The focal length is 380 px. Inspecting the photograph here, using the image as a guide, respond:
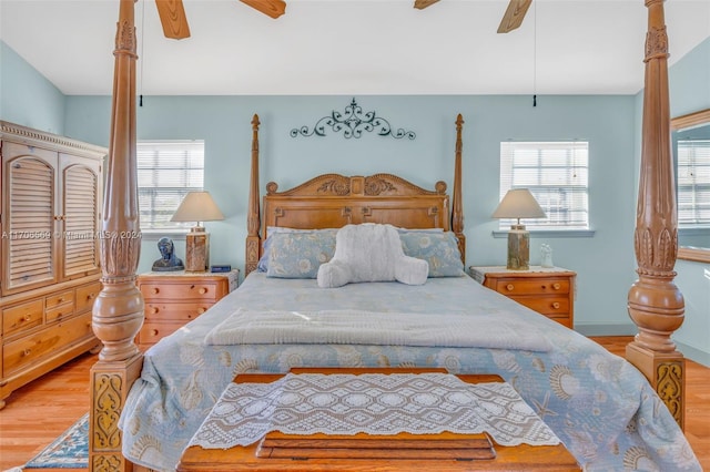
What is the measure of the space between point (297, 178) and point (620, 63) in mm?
2951

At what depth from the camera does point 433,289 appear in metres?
2.38

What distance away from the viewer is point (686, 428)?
7.07 feet

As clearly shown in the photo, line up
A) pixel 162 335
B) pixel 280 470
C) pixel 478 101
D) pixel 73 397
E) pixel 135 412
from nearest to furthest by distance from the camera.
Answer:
pixel 280 470
pixel 135 412
pixel 73 397
pixel 162 335
pixel 478 101

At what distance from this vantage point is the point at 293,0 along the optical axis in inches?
102

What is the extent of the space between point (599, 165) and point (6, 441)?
484 centimetres

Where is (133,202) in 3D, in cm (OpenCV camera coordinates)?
(-80, -12, 136)

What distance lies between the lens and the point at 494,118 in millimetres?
3611

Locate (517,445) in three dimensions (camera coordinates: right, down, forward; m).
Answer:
(0.36, 0.47, 0.84)

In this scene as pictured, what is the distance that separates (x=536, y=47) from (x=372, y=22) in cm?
134

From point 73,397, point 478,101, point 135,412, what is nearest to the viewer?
point 135,412

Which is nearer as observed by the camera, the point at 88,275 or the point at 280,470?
the point at 280,470

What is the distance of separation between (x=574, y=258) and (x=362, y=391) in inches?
131

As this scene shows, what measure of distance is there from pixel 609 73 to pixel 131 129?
3.75 m

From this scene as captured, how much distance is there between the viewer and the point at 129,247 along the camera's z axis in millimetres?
1325

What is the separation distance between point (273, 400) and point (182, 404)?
1.72 ft

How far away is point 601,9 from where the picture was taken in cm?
272

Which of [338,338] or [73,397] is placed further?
[73,397]

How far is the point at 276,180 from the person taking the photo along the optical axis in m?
3.59

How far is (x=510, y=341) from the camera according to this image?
4.50 feet

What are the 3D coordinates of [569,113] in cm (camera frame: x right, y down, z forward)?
(206, -118, 363)

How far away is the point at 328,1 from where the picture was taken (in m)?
2.63

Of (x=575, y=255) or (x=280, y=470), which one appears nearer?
(x=280, y=470)
